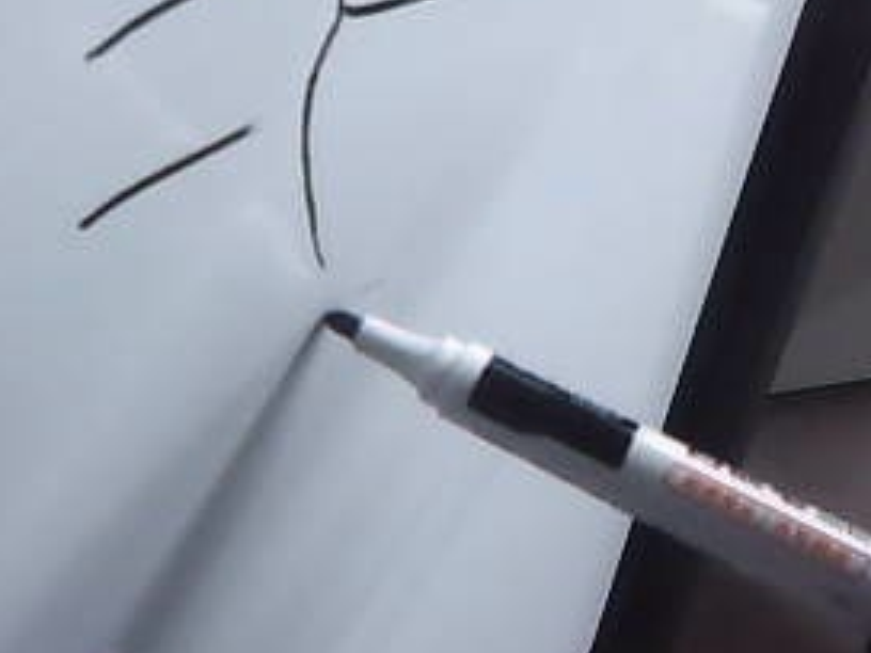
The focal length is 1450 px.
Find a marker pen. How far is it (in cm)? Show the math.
Location: (789, 545)
Endpoints: (672, 533), (707, 457)
Size in the image = √((707 − 672)² + (533 − 457)²) = 84 px
Actual size ≈ 1.4 cm
Depth = focal length × actual size ÷ size in the image = 1450 × 1.4 ÷ 84 = 24.2 cm
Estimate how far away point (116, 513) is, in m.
0.249
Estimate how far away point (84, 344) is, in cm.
22.1
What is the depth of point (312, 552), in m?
0.314
